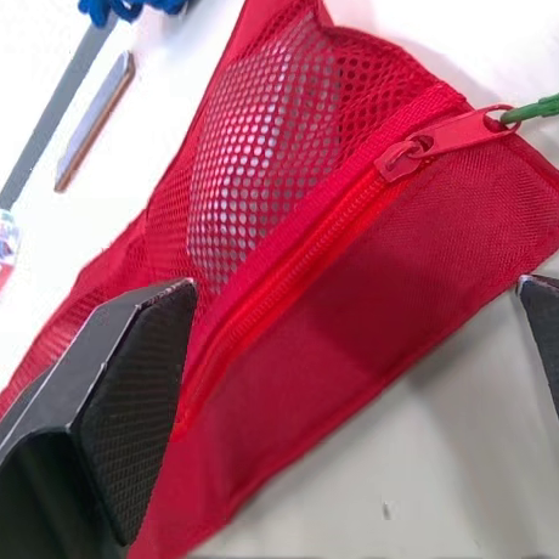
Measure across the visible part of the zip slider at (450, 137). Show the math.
Real span ~ 2.7 cm
Endpoints: (377, 167), (493, 120)
Apparent span = sqrt((493 - 377)**2 + (167 - 120)**2) = 125 px
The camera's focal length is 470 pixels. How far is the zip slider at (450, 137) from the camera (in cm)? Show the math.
Distance from the camera = focal length * real span / apparent span = 470 * 2.7 / 125 = 10.2 cm
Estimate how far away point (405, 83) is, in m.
0.125
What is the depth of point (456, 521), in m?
0.096
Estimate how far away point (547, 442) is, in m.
0.090
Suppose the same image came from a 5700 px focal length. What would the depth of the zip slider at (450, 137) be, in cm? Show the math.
Distance from the camera = focal length * real span / apparent span = 5700 * 2.7 / 125 = 123.1 cm
